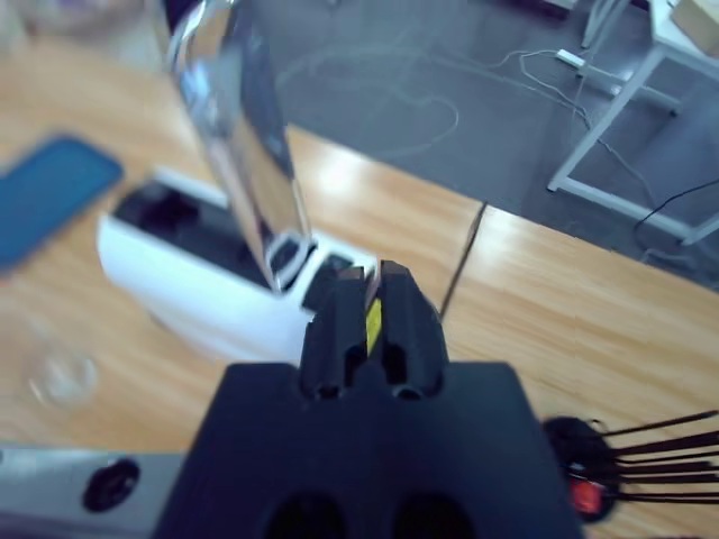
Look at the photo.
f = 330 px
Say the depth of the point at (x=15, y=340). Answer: approx. 39.7cm
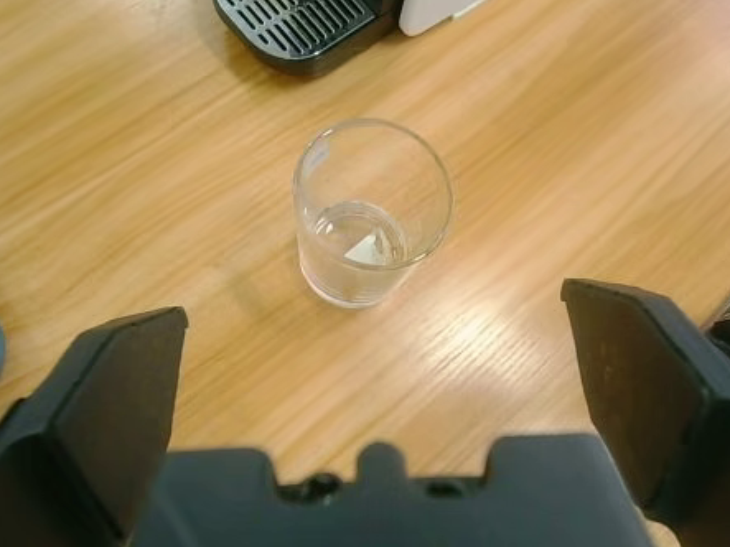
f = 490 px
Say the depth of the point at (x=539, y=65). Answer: approx. 36.7cm
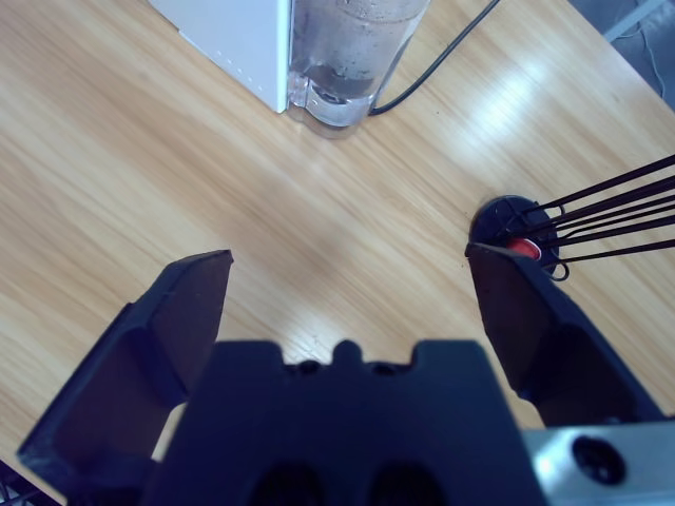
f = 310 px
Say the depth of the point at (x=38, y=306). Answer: approx. 25.1cm
